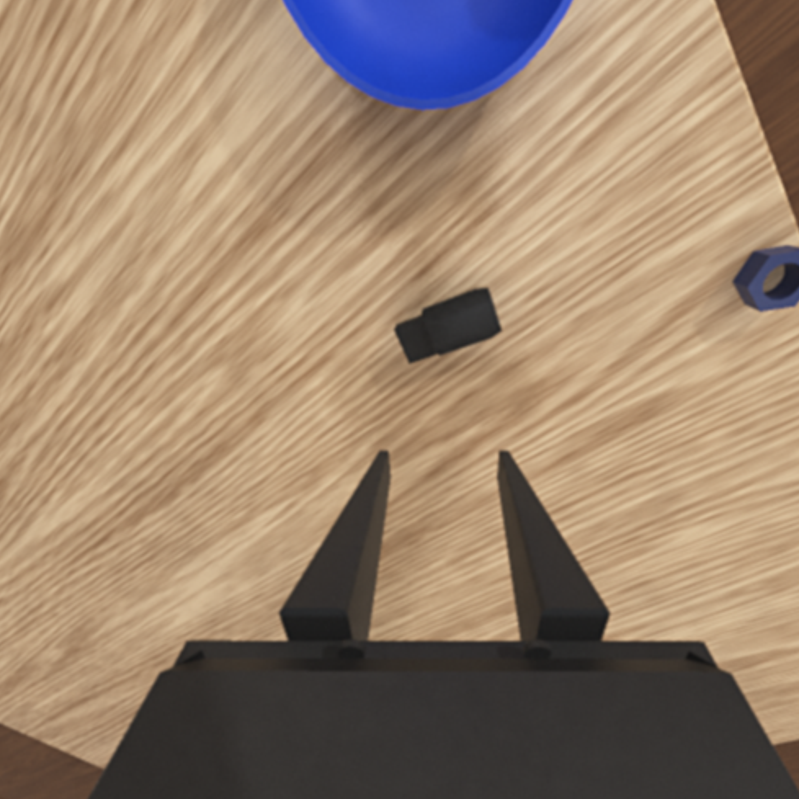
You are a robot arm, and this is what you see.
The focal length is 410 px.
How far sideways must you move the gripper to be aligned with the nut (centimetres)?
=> 16.3 to the right
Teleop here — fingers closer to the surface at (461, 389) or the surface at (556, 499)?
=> surface at (461, 389)
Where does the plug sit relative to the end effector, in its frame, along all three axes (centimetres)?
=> 0.3 to the right, 2.1 up and 8.4 forward
